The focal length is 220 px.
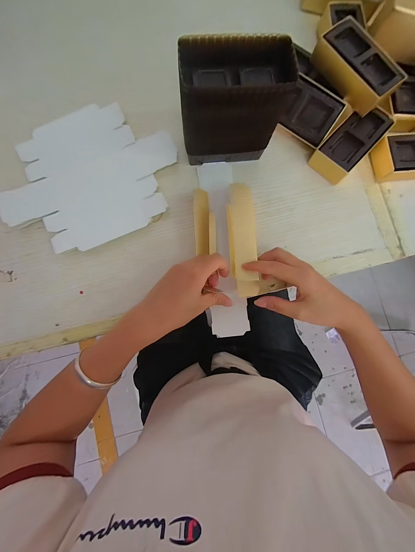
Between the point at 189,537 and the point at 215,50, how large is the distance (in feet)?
1.357

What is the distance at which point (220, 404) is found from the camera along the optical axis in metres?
0.276

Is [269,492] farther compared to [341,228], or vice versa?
[341,228]

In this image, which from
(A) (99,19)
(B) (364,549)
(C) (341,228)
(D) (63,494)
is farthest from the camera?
(A) (99,19)

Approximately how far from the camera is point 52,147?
0.302 metres

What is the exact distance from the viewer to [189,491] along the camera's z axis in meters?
0.171

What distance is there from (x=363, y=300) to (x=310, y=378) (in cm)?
83.1

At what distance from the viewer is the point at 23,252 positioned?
299 mm

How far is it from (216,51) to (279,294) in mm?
286

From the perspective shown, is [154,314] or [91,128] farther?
[91,128]

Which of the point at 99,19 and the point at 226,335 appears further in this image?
the point at 99,19

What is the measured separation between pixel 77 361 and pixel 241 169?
332 millimetres

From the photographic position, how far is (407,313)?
41.50 inches

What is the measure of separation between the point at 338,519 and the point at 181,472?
11.9cm

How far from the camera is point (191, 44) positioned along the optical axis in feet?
0.697

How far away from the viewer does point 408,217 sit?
0.329 meters

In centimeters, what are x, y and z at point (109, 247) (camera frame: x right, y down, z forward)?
(-13.7, -4.1, 30.4)

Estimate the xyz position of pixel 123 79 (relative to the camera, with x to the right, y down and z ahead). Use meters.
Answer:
(-0.219, -0.513, 0.563)

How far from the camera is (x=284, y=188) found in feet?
1.093

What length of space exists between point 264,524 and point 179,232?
299mm

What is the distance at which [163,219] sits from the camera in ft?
1.034

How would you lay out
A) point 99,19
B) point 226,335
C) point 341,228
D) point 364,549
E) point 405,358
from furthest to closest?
1. point 405,358
2. point 99,19
3. point 341,228
4. point 226,335
5. point 364,549

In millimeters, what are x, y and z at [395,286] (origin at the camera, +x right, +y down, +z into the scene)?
(915, 51, 1053)
